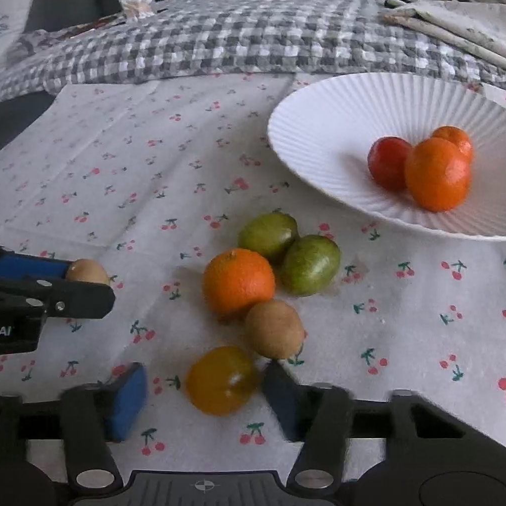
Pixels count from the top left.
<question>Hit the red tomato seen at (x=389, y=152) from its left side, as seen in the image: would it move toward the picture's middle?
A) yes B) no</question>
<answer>B) no</answer>
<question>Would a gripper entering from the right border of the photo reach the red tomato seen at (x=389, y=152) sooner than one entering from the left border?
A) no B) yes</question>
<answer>B) yes</answer>
